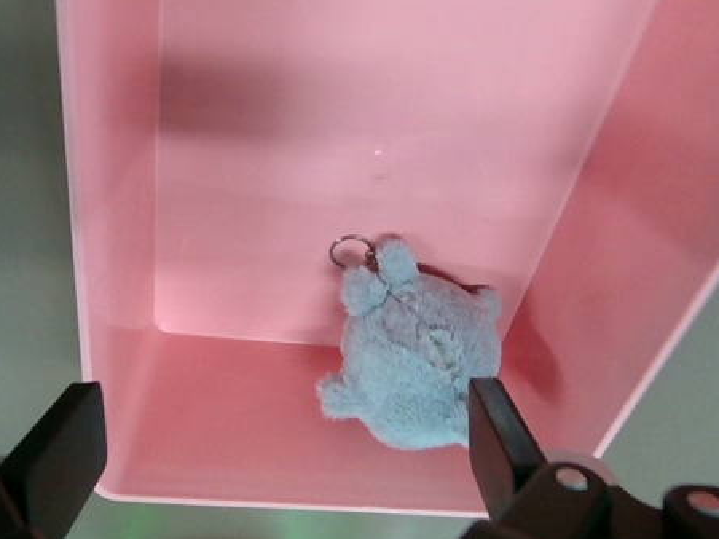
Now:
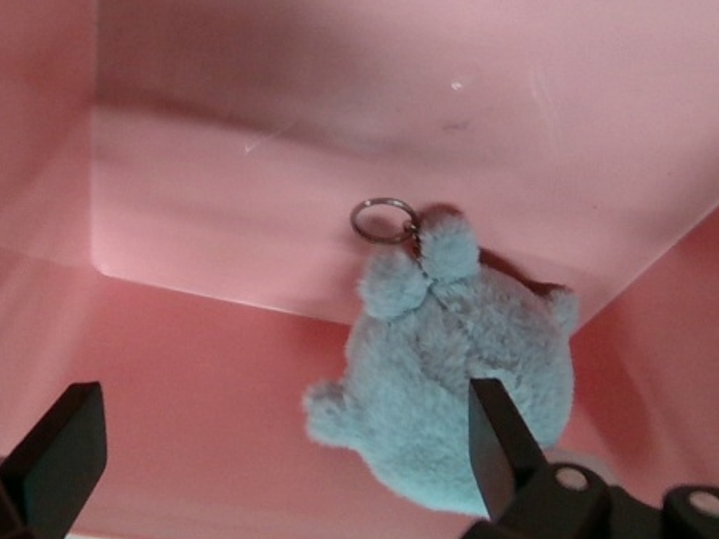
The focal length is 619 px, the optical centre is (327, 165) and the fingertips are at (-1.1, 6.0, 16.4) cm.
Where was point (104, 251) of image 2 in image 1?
[163, 313]
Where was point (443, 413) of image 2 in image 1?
[406, 365]
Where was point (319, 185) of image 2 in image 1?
[302, 235]
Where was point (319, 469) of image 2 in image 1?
[333, 438]
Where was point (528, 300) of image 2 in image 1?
[456, 290]
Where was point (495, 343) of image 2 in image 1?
[434, 315]
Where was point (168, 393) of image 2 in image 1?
[219, 403]
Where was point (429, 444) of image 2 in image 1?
[402, 389]
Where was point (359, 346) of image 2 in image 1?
[348, 339]
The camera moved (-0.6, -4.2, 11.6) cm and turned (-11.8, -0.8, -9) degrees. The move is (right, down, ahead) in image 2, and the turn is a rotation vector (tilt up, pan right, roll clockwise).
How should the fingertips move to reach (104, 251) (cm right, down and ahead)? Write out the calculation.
Same point in image 1: (163, 313)
Lens distortion: small
With the camera's turn undone = (163, 313) rotated by (11.8, 0.8, 9) degrees = (165, 157)
Shift in y = 157 - 251 = -94 px
Pixels from centre = 157 - 165 = -8 px
Depth = (focal length · move down - pixels from centre · move ahead) / shift = (619 · (-4.2) - (-8) · 11.6) / (-94) = (-2599.8 - (-92.8)) / (-94) = -2507 / (-94) = 26.7 cm
Right of the camera = (x - centre x) · depth / focal length = (104 - 327) · 26.7 / 619 = -9.6 cm
Down from the camera = (y - centre y) · depth / focal length = (251 - 165) · 26.7 / 619 = 3.7 cm
Offset = (right, down, depth) - fingertips = (-9.6, 3.7, 26.7) - (-1.1, 6.0, 16.4) = (-8.5, -2.3, 10.3) cm
Would closing now pinch that exact spot? no
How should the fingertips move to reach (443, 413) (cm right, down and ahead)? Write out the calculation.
Same point in image 1: (406, 365)
Lens distortion: small
With the camera's turn undone = (406, 365) rotated by (11.8, 0.8, 9) degrees = (390, 242)
Shift in y = 242 - 413 = -171 px
Pixels from centre = 242 - 165 = 77 px
Depth = (focal length · move down - pixels from centre · move ahead) / shift = (619 · (-4.2) - 77 · 11.6) / (-171) = (-2599.8 - 893.2) / (-171) = -3493 / (-171) = 20.4 cm
Right of the camera = (x - centre x) · depth / focal length = (443 - 327) · 20.4 / 619 = 3.8 cm
Down from the camera = (y - centre y) · depth / focal length = (413 - 165) · 20.4 / 619 = 8.2 cm
Offset = (right, down, depth) - fingertips = (3.8, 8.2, 20.4) - (-1.1, 6.0, 16.4) = (4.9, 2.2, 4.0) cm
Would closing now pinch that exact spot? no
